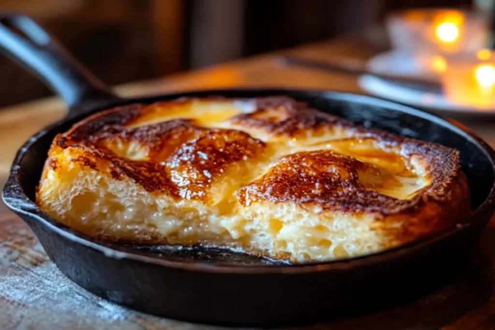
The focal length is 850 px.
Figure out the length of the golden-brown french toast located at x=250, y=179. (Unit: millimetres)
188mm
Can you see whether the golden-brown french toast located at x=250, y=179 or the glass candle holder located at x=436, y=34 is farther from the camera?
the glass candle holder
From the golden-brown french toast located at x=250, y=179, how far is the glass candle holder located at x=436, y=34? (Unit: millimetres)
395mm
